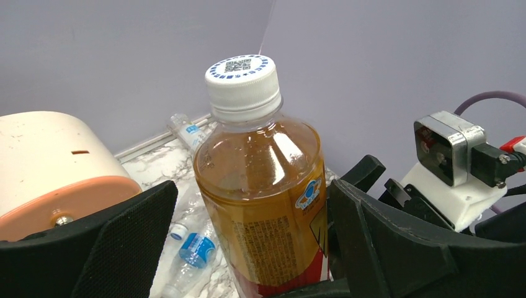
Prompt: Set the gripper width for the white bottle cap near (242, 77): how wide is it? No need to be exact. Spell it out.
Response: three centimetres

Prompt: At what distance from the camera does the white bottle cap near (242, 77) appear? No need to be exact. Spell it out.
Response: ten centimetres

